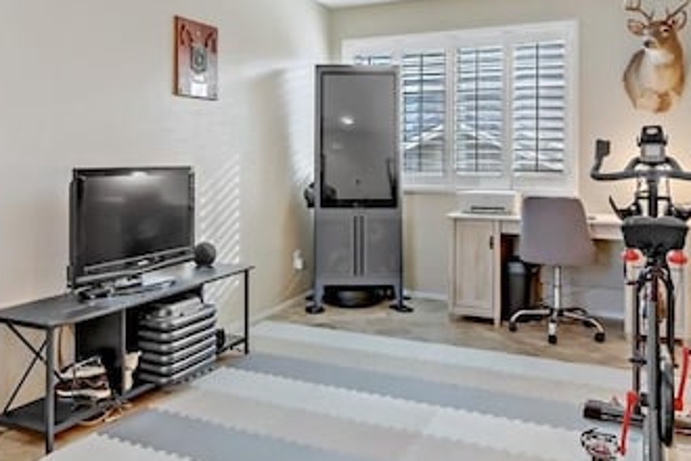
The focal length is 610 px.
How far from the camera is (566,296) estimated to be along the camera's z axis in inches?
186

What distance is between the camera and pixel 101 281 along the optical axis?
2849mm

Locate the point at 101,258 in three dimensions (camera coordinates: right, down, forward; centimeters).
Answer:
(-112, 12, 284)

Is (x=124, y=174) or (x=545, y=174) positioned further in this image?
(x=545, y=174)

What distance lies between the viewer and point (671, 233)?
2.04 m

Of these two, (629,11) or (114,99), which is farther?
(629,11)

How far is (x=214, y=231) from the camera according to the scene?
4.05 meters

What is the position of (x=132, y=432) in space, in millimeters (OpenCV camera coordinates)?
(-901, 839, 2706)

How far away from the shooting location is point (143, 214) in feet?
10.0

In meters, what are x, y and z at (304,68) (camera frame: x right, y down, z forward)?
(-0.34, -1.37, 5.00)

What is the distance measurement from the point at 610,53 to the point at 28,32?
384 cm

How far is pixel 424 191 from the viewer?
5198 mm

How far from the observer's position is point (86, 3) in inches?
117

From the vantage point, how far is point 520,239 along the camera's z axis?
167 inches

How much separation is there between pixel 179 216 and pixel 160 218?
5.8 inches

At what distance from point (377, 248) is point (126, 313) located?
87.4 inches

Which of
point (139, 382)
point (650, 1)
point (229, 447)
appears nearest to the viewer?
point (229, 447)

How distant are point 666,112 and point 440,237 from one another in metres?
1.94

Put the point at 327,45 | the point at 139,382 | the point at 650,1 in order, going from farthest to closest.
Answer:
the point at 327,45
the point at 650,1
the point at 139,382

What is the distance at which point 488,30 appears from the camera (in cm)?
482

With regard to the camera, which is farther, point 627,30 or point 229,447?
point 627,30

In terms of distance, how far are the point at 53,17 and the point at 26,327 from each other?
4.66ft

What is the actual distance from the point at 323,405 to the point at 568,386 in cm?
128
